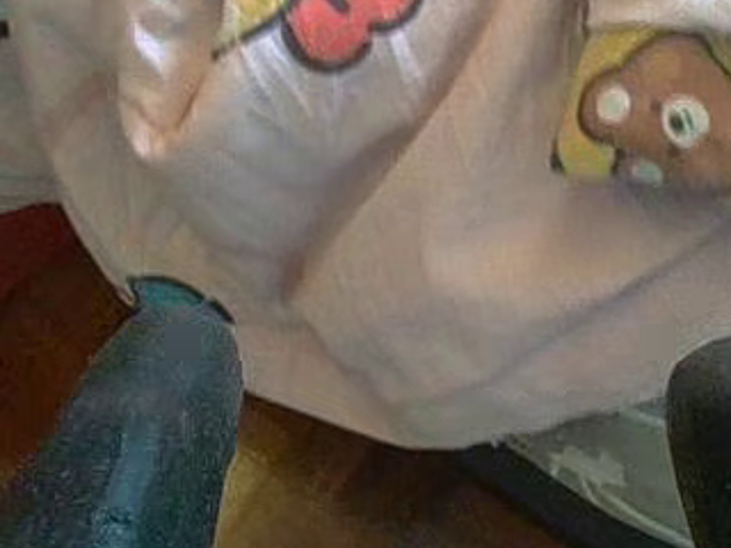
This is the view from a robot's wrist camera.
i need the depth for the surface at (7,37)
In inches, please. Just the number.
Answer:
14.4
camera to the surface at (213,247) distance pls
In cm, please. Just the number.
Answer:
32.5
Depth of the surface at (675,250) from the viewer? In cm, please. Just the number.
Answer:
26.2
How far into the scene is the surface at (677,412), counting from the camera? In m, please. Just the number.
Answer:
0.101
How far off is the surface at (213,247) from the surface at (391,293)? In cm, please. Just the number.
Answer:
6.9
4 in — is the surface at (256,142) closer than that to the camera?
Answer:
No
